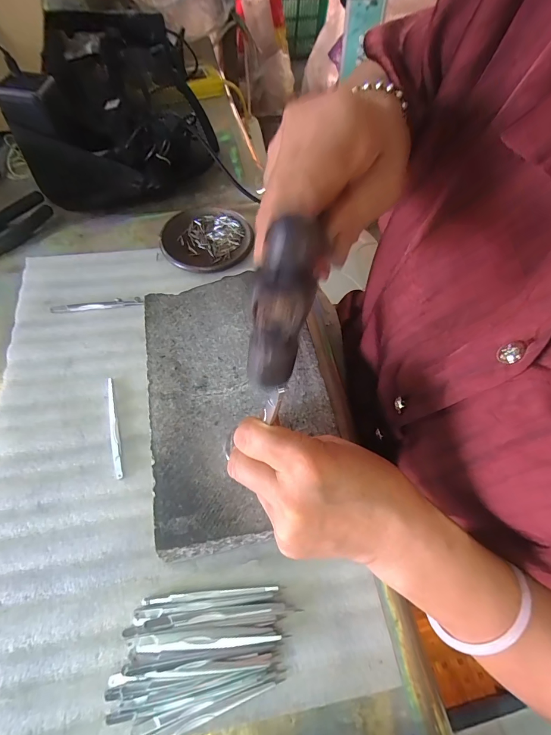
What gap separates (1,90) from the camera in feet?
1.350

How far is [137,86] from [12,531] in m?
0.693

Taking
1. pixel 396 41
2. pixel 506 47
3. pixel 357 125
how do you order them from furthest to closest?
pixel 396 41 > pixel 506 47 > pixel 357 125

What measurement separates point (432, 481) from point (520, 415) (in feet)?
0.266

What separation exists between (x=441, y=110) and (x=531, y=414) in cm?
19.8

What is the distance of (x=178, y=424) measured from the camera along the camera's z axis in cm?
28.3

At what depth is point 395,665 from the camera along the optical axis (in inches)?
10.10

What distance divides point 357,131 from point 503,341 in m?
0.139

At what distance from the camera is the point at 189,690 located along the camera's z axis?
0.243 metres

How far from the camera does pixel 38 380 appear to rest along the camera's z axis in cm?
35.5

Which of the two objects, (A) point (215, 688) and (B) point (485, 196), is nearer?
(B) point (485, 196)

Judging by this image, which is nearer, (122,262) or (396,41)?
(396,41)

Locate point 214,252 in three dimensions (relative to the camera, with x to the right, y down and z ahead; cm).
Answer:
(-7.7, -14.6, 44.2)

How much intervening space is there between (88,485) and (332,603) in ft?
0.747

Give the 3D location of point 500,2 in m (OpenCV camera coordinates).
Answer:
(0.118, -0.191, 0.183)

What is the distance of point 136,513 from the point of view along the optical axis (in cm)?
30.0

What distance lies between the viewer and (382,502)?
0.611 ft

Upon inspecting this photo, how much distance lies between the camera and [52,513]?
11.69 inches

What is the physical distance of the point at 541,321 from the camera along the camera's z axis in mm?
185

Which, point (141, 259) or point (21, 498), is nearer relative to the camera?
point (21, 498)

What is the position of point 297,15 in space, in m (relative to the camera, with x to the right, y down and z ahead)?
(0.099, -1.557, 1.548)

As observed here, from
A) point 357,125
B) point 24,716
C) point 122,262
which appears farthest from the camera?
point 122,262

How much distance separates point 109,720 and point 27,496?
17.6 centimetres
